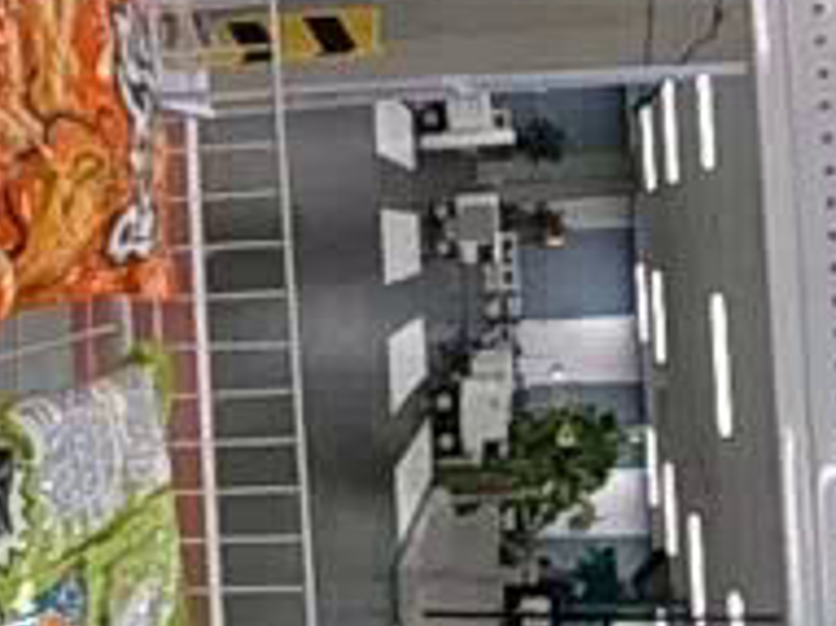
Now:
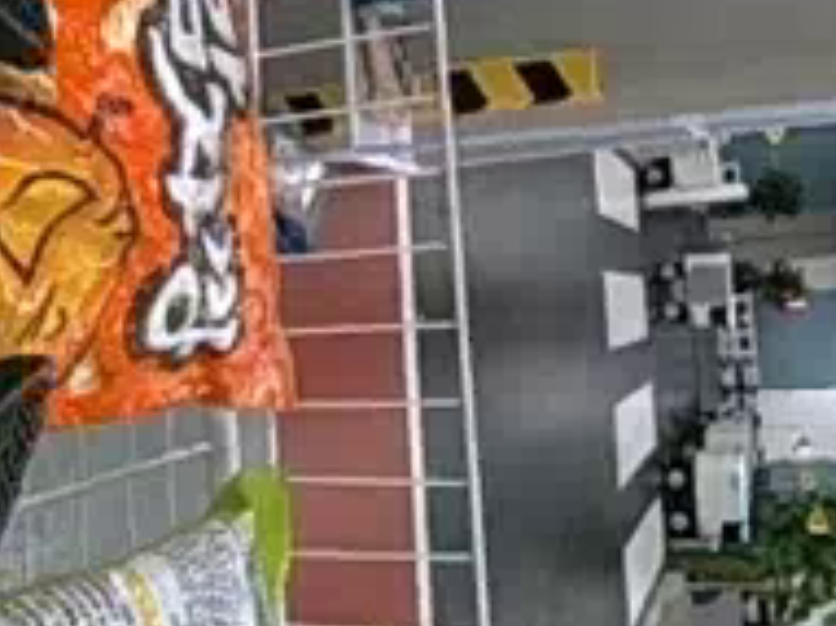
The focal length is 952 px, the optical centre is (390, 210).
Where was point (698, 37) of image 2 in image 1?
[466, 4]
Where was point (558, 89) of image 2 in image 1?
[344, 42]
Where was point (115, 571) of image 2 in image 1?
[91, 385]
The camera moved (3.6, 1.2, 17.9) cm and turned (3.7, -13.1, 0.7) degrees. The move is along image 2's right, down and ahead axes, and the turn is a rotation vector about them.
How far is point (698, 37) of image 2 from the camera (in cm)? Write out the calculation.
In image 1: (466, 4)
Lens distortion: small
Corrected for the turn = (466, 4) rotated by (-3.7, 13.1, -0.7) degrees = (689, 58)
Disparity in y = 58 − 37 = 21 px
Pixels from centre = 58 − 210 = -152 px
Depth = (focal length × move down − pixels from centre × move ahead) / disparity = (952 × 1.2 − (-152) × 17.9) / 21 = (1142.4 − (-2720.8)) / 21 = 3863.2 / 21 = 184.0 cm
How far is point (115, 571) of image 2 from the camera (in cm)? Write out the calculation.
In image 1: (91, 385)
Lens distortion: small
Corrected for the turn = (91, 385) rotated by (-3.7, 13.1, -0.7) degrees = (318, 443)
Disparity in x = 318 − 115 = 203 px
Pixels from centre = 318 − 390 = -72 px
Depth = (focal length × move right − pixels from centre × move ahead) / disparity = (952 × 3.6 − (-72) × 17.9) / 203 = (3427.2 − (-1288.8)) / 203 = 4716 / 203 = 23.2 cm
